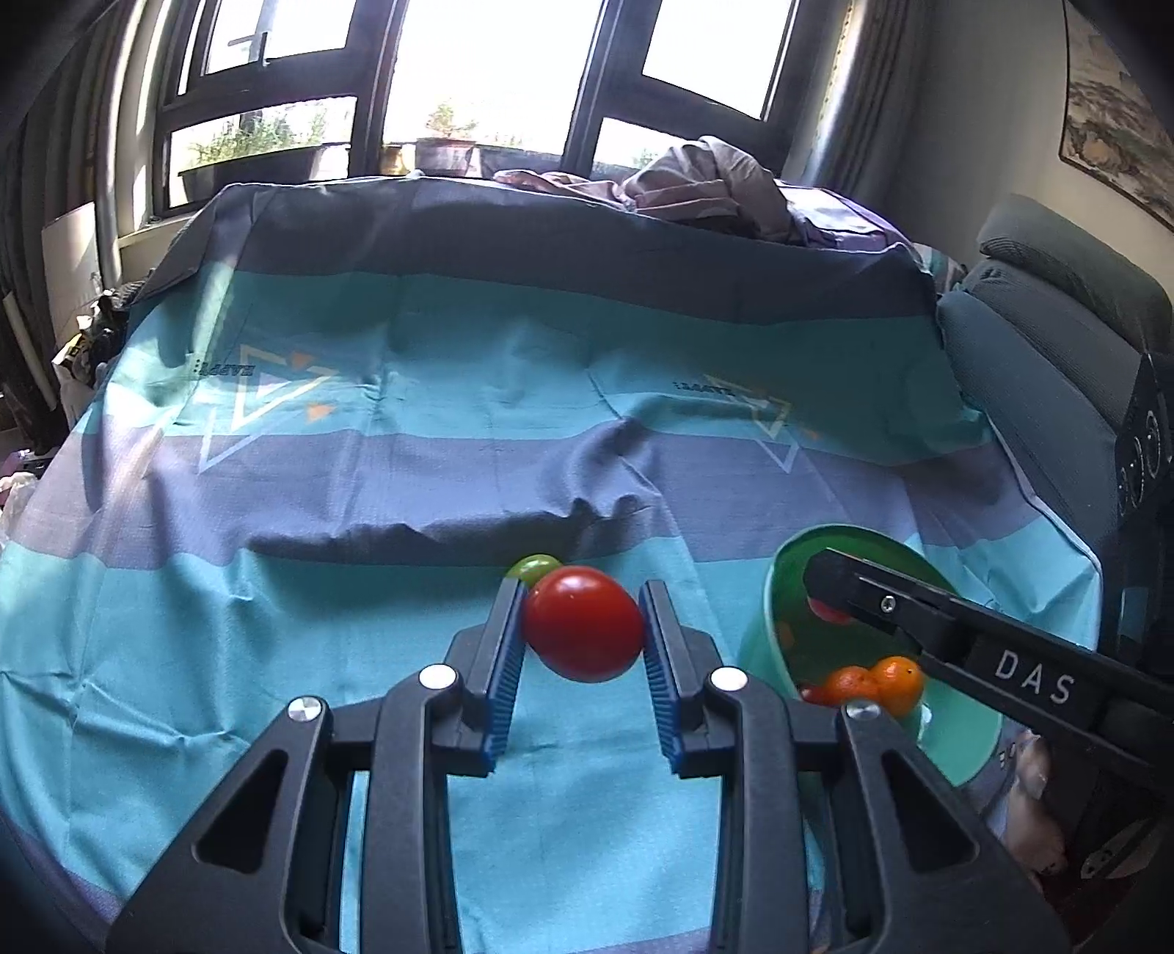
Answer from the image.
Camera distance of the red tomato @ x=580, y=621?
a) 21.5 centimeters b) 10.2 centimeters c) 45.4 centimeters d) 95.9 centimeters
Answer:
b
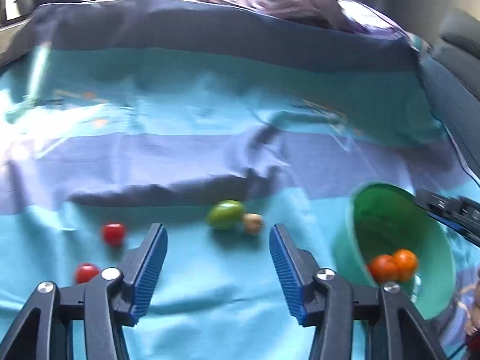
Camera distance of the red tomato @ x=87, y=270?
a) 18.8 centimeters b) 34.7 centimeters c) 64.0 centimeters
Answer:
a
